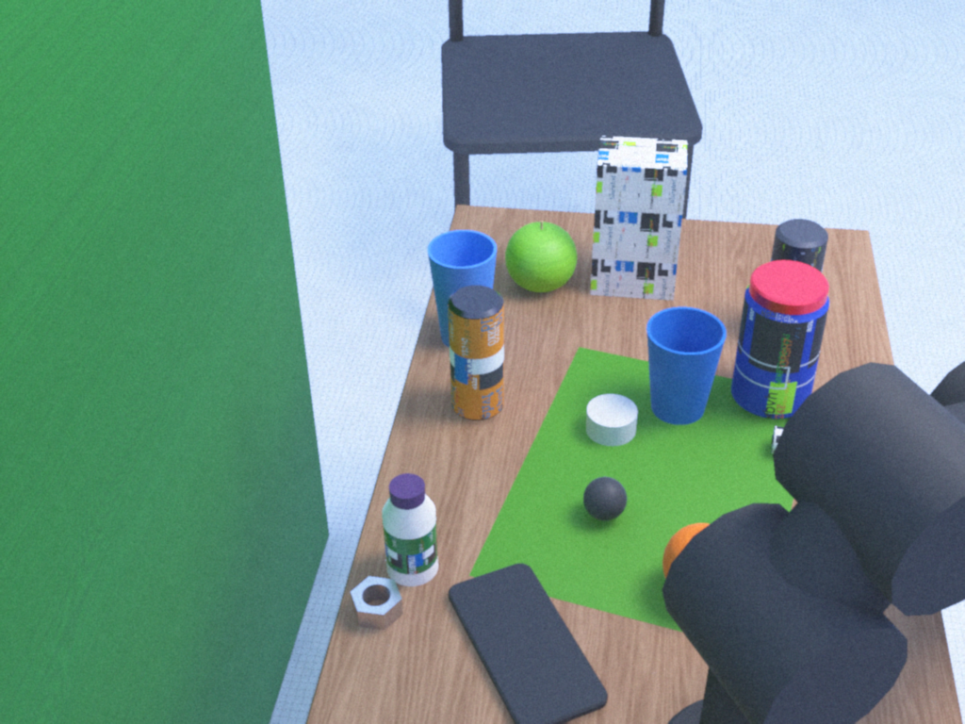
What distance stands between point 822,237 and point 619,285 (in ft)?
0.785

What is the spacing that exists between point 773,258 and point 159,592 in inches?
28.08

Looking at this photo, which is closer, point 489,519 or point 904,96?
point 489,519

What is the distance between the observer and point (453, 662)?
1.018 metres

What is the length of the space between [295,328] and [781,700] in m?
1.094

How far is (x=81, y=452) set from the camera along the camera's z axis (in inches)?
41.63

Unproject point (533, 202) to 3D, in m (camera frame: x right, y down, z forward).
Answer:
(0.115, -0.357, 2.789)

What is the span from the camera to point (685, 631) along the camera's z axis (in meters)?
0.811

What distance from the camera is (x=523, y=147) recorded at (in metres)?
2.079

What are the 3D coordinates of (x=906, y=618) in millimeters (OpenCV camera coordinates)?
(355, 215, 1047)

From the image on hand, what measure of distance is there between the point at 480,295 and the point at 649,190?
0.252 meters

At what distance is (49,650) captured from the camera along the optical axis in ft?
3.363

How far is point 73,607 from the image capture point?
1.064m

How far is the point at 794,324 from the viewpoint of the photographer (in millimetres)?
1165

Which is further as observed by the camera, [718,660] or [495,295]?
[495,295]

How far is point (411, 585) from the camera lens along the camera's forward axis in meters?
1.081

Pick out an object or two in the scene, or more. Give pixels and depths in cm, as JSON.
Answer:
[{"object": "cup", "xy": [680, 370], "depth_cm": 118.7}, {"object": "can", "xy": [476, 352], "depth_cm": 119.0}]

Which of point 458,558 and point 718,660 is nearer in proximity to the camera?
point 718,660
